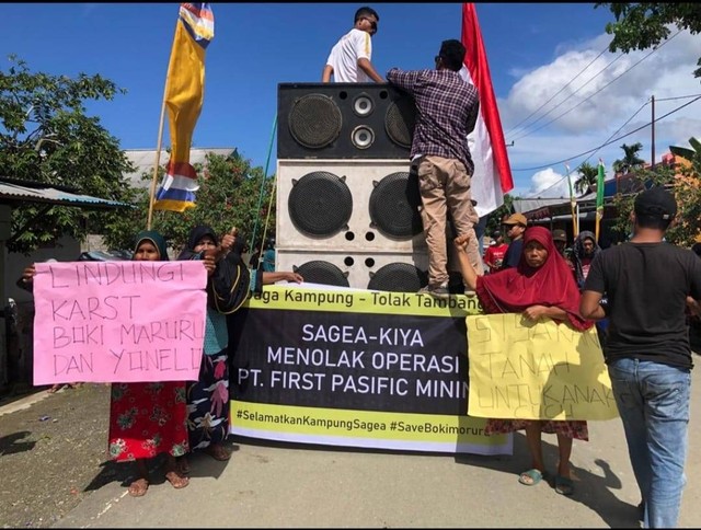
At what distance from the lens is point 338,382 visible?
3666 millimetres

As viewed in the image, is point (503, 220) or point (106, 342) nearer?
point (106, 342)

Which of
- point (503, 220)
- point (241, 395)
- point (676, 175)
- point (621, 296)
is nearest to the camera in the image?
point (621, 296)

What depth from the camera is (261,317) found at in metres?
3.76

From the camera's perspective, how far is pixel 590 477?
3418mm

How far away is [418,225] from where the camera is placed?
4227 millimetres

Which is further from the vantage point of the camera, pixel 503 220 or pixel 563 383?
pixel 503 220

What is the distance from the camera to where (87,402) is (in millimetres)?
6188

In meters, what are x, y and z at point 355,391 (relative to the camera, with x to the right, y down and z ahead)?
(0.03, 0.87, 3.65)

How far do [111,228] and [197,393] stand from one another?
24.9 ft

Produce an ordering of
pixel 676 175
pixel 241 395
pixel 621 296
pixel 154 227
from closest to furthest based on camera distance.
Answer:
1. pixel 621 296
2. pixel 241 395
3. pixel 676 175
4. pixel 154 227

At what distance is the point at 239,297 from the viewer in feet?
11.3

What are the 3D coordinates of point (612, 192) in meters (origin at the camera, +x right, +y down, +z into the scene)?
(10.07, -2.80, 20.38)

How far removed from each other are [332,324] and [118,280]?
1.40 meters

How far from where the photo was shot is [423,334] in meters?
3.62

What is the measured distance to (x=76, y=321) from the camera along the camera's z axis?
3133mm

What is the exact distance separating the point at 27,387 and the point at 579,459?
22.4ft

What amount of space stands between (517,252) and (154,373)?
11.6ft

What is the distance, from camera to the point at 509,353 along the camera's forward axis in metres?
3.25

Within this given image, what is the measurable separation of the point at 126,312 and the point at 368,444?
1.79 m

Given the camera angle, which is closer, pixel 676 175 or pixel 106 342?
pixel 106 342

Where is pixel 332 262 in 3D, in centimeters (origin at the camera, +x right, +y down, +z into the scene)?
(-15, -2, 436)

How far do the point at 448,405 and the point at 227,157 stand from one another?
17694 millimetres
